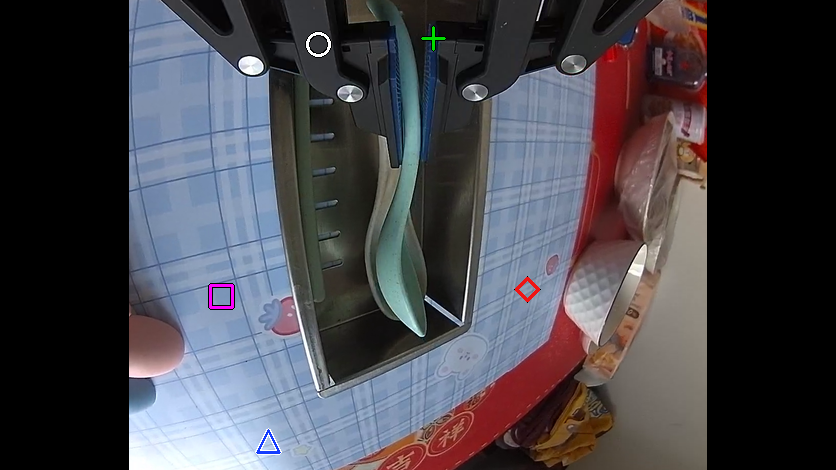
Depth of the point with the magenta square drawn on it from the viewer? 12.4 cm
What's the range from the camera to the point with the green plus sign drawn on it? 6.5 cm
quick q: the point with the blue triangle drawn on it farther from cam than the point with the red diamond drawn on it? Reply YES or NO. NO
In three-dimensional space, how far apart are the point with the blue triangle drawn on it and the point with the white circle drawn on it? 22.9 cm
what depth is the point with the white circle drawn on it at 5.9 cm
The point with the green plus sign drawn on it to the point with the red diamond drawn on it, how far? 27.4 cm
